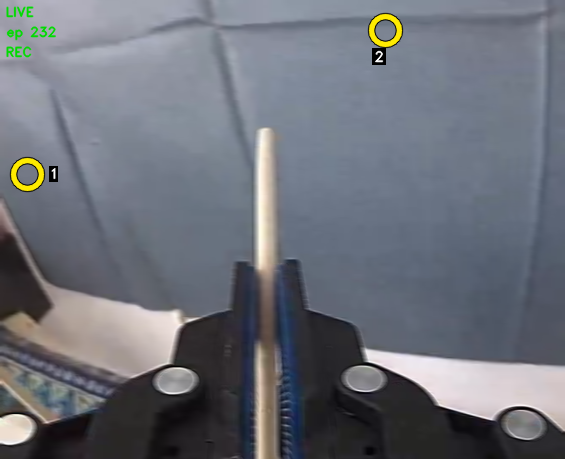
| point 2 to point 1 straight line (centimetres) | 42.1 |
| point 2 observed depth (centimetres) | 28.5 |
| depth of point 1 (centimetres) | 52.3 |
